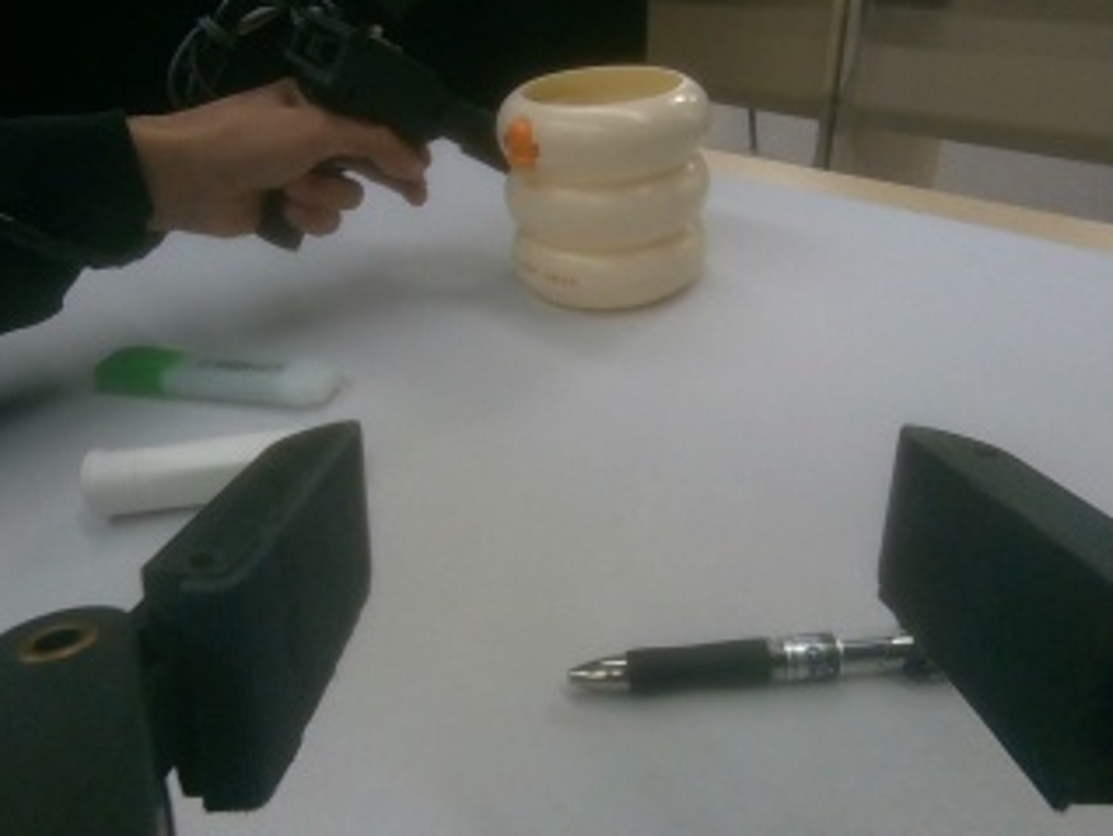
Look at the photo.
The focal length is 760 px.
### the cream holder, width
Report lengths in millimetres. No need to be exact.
97 mm

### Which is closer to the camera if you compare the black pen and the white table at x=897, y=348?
The black pen

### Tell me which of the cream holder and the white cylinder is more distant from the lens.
The cream holder

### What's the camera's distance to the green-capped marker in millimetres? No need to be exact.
345 mm

